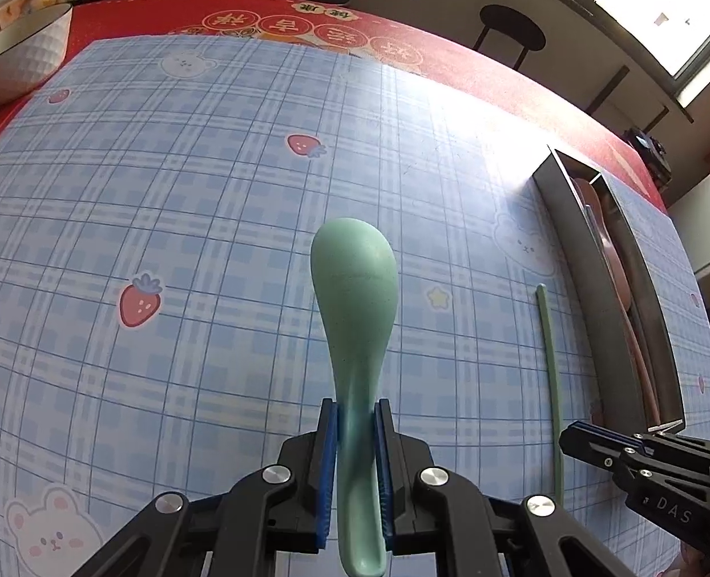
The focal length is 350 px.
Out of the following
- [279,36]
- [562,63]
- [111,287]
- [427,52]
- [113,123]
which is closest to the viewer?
[111,287]

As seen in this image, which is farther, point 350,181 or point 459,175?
point 459,175

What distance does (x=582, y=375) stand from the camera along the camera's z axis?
0.220 m

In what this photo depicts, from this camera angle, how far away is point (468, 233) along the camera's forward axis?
0.246 m

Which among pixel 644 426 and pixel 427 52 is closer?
pixel 644 426

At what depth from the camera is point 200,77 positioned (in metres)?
0.257

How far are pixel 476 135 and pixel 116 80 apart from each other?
361 millimetres

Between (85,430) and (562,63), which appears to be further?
(562,63)

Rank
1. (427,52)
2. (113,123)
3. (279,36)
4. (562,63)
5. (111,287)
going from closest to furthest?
1. (111,287)
2. (113,123)
3. (279,36)
4. (427,52)
5. (562,63)

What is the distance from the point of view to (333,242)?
0.122 m

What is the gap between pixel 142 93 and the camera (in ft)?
0.760

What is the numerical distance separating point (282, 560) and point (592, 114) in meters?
1.734

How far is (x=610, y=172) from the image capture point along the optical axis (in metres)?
0.423

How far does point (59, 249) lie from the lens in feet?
0.514

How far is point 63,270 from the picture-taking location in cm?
15.3

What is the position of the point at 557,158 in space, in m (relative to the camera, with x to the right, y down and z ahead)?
(0.192, -0.128, 0.279)

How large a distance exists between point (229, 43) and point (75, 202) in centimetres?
24.5

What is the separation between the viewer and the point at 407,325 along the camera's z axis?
0.197 meters

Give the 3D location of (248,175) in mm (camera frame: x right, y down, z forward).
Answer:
(-69, -75, 216)

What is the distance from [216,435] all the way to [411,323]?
12.1 cm

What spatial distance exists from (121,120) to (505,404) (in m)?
0.347

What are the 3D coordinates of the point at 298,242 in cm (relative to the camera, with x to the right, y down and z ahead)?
(-3.3, -2.7, 20.2)
